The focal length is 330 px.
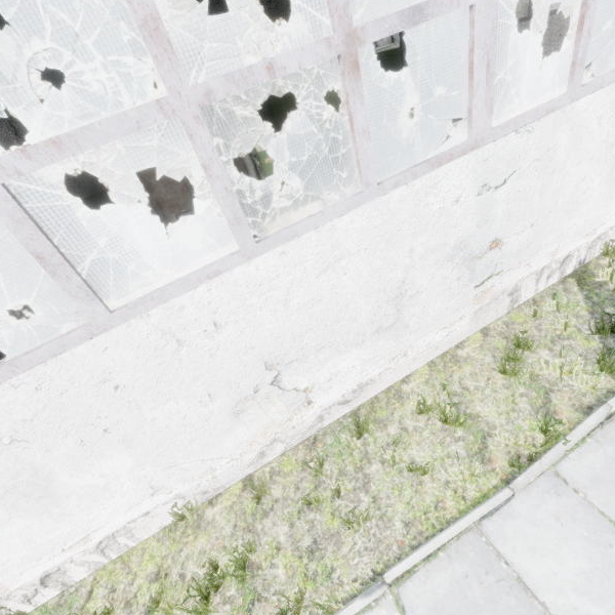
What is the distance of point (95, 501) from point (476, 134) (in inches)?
214

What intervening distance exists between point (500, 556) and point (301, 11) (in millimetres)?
10017

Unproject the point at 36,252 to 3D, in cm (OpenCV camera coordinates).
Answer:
(-184, -37, 221)

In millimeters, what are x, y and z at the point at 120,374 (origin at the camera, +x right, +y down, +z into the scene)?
(-1635, 585, 2852)

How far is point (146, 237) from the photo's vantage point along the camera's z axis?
8470mm

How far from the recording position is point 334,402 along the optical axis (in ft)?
14.2

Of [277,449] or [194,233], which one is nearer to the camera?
[277,449]

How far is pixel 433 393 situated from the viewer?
4293 mm

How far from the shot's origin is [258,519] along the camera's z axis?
3817 mm

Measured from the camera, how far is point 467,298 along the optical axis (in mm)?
4527

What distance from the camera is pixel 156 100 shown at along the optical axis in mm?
2114

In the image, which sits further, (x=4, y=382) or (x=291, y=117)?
(x=291, y=117)

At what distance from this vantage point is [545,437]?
3636 millimetres

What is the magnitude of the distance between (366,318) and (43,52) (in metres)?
19.3

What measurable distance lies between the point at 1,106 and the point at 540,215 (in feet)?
67.8

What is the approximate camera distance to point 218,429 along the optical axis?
3670 mm

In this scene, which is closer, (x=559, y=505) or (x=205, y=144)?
(x=205, y=144)

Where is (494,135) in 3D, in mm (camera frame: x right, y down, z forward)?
(1954, -1797, 3443)

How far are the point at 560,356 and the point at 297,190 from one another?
10.0 meters

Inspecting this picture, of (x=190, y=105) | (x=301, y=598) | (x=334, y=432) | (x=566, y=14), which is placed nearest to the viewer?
(x=190, y=105)

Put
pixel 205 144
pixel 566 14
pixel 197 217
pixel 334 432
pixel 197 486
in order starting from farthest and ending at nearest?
pixel 566 14, pixel 197 217, pixel 334 432, pixel 197 486, pixel 205 144

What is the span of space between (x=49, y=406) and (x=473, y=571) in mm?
3970

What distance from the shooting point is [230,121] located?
18.3 m
